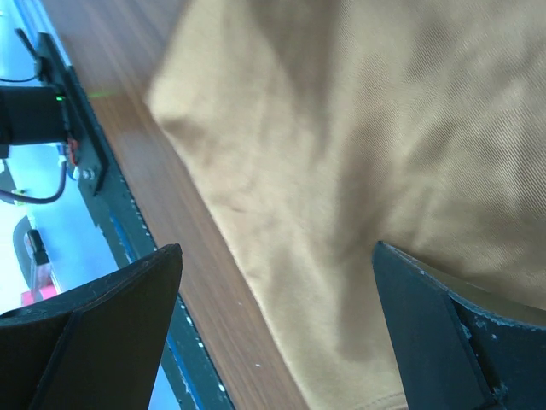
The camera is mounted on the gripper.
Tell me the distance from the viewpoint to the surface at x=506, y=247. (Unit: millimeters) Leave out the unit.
118

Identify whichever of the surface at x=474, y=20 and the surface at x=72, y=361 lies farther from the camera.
surface at x=474, y=20

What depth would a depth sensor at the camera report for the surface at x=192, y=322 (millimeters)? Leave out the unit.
311

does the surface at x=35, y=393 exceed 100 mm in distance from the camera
Nope.

